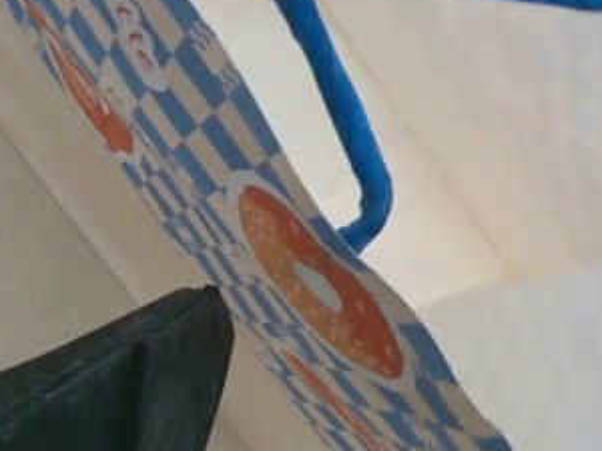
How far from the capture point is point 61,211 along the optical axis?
15.36 inches

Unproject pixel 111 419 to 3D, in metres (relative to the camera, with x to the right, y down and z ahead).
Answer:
(-0.022, 0.024, 0.117)

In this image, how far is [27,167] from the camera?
1.270 ft

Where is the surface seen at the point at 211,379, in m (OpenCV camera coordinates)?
(-0.014, 0.025, 0.152)

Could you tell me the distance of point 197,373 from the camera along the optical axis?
0.144 meters

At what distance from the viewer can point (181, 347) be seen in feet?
0.451

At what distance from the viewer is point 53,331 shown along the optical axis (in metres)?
0.380

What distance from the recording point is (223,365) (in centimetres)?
15.6

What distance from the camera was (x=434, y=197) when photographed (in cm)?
42.8

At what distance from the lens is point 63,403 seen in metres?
0.106

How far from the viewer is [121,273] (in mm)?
394
